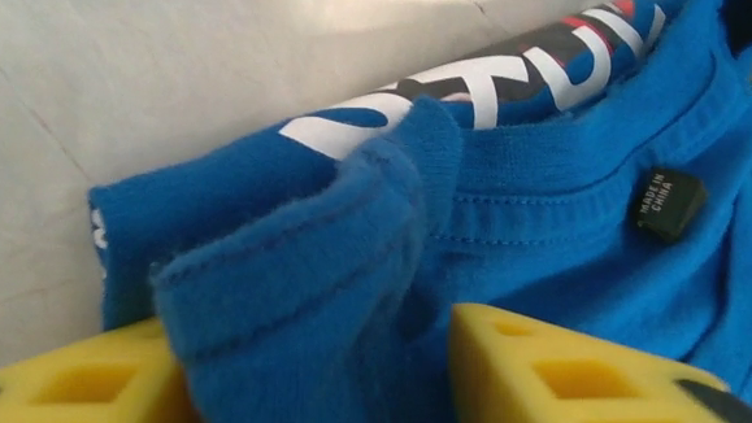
(1) On which side of the small dark label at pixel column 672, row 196 does the gripper appear in the picture, right or left?
Solution: Left
(2) To reach the small dark label, which is stationary, would the blue cloth at pixel column 305, row 318 move closer to the camera or farther from the camera?
Solution: Farther
(3) The small dark label is the target. Which way does the blue cloth at pixel column 305, row 318 have to move in the image to reach it, right or left?
Solution: Right
